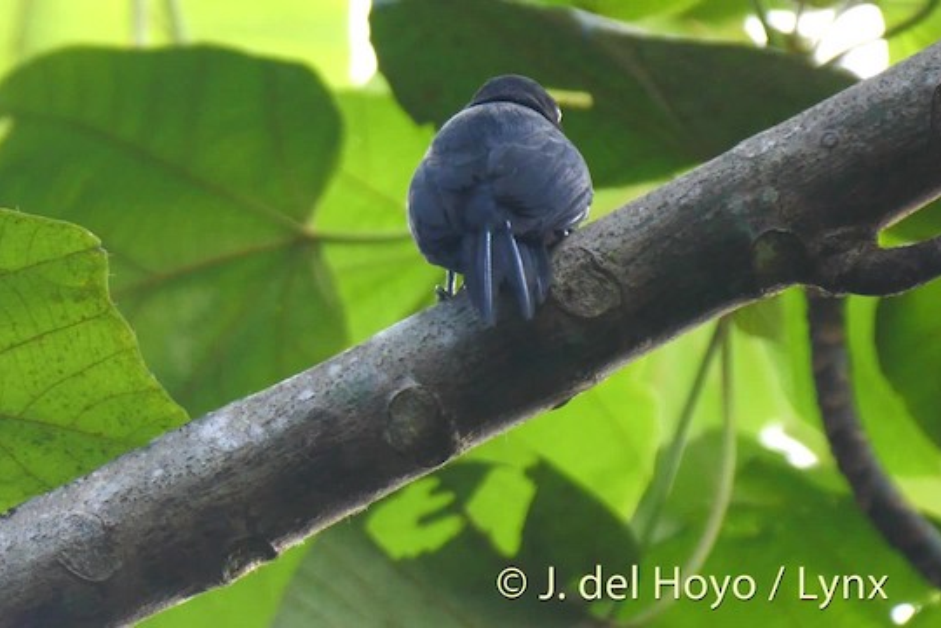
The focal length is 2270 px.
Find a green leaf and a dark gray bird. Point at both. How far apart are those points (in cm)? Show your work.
Green leaf: at (183, 201), depth ≈ 128.8 cm
Dark gray bird: at (499, 194), depth ≈ 107.8 cm
Difference in the image plane ≈ 16.9 cm
Depth difference = 128.8 − 107.8 = 21.0 cm
Distance = √(difference in the image plane² + depth difference²) = √(16.9² + 21.0²) = 27.0 cm
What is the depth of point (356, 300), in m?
1.350
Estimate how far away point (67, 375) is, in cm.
103.5
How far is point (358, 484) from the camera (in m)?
0.963
